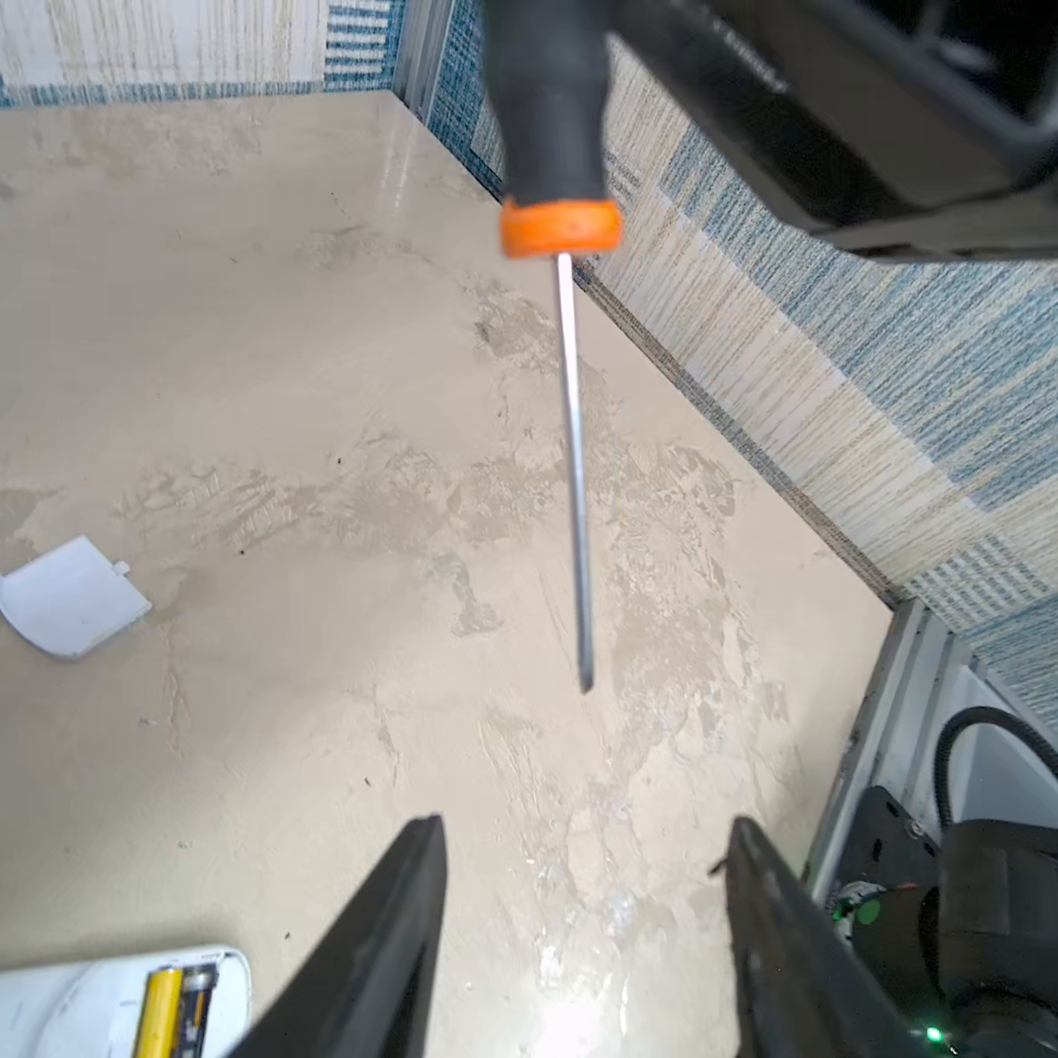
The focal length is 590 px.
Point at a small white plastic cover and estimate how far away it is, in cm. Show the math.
Position in the image: (70, 599)
Edges: (43, 553), (97, 646)
Size in pixels = sqrt((97 - 43)^2 + (646 - 553)^2) = 108 px
Physical size: about 5.1 cm
Distance = focal length * physical size / size in pixels = 590 * 5.1 / 108 = 27.9 cm
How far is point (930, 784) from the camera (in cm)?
46.0
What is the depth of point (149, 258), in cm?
39.1
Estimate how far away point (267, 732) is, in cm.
28.6
